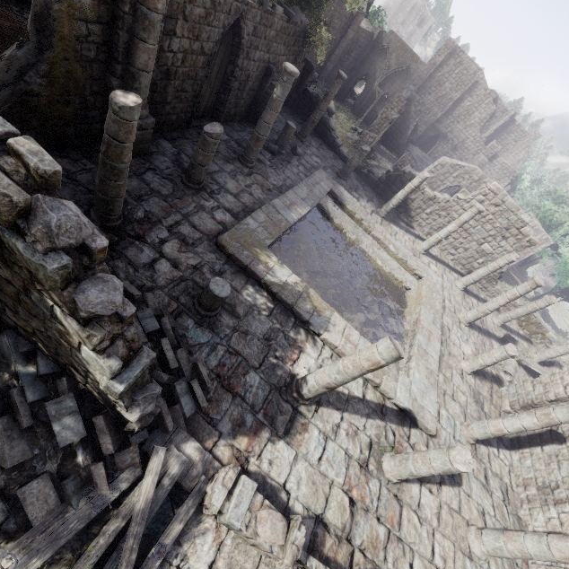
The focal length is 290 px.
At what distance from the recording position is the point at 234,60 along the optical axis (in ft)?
37.2

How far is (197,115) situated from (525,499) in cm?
1964

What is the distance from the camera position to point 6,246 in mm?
2938

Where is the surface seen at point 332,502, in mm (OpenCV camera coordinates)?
(1127, 5121, 6756)

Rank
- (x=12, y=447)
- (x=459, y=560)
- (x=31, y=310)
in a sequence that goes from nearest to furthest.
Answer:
(x=31, y=310) → (x=12, y=447) → (x=459, y=560)

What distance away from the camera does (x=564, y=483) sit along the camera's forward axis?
10016mm

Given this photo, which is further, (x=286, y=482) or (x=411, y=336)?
(x=411, y=336)

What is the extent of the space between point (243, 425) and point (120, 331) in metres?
3.89

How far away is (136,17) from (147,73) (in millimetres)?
1160

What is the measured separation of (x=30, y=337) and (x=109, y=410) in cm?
169

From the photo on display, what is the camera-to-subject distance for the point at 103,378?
396cm

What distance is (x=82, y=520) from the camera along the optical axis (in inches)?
172

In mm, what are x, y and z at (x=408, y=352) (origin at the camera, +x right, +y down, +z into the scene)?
(5156, 2817, 11939)

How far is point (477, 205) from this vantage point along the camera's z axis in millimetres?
15796

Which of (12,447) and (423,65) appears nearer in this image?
(12,447)

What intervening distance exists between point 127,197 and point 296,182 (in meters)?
8.27

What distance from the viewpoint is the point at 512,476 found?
11286 mm

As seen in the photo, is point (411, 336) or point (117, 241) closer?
point (117, 241)

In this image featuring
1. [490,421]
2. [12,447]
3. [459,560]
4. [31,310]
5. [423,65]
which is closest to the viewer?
[31,310]

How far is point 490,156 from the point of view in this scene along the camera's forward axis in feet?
136

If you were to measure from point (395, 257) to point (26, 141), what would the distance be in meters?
15.7

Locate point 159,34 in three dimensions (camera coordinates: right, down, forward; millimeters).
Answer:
(-3117, -6215, 7136)

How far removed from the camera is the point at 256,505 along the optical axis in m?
5.28
